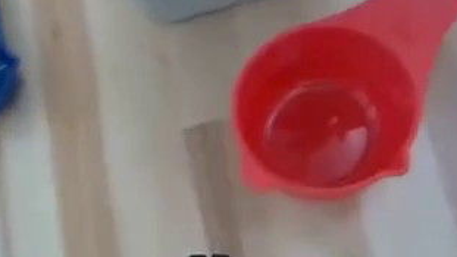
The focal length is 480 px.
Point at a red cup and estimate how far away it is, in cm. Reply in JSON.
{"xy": [329, 90], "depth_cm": 26.7}
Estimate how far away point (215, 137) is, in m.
0.290
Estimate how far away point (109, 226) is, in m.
0.297
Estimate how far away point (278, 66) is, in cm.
25.2
